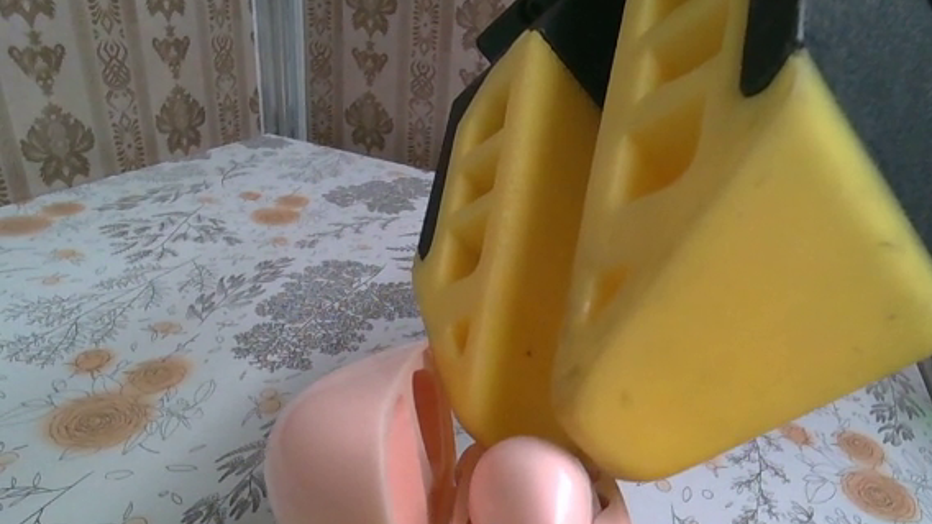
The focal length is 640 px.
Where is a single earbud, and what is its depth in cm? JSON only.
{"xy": [529, 513], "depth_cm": 5.8}
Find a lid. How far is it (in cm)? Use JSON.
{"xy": [353, 493], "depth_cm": 5.4}
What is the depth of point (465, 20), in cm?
70.3
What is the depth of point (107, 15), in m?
0.58
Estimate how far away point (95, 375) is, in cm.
33.7
